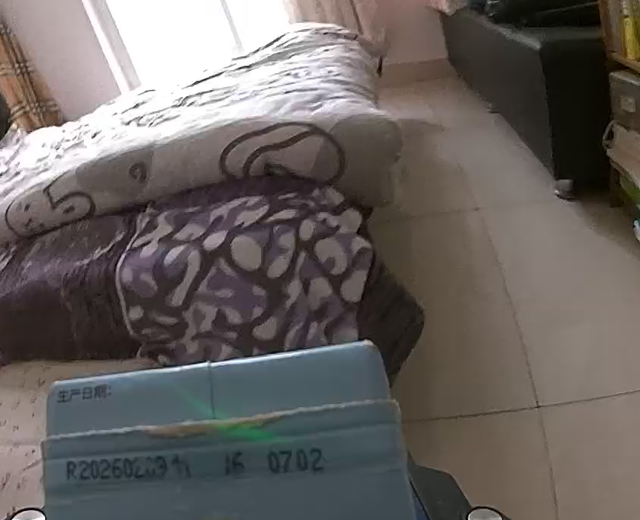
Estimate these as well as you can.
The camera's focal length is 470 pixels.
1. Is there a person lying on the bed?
No, nobody can be seen lying on the bed.
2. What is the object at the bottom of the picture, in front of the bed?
It is a light blue box with dark printed characters on it.
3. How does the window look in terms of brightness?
The window is overexposed and looks almost pure white.
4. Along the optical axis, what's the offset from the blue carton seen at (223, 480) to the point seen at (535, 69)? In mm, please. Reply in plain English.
The gap is 840 mm.
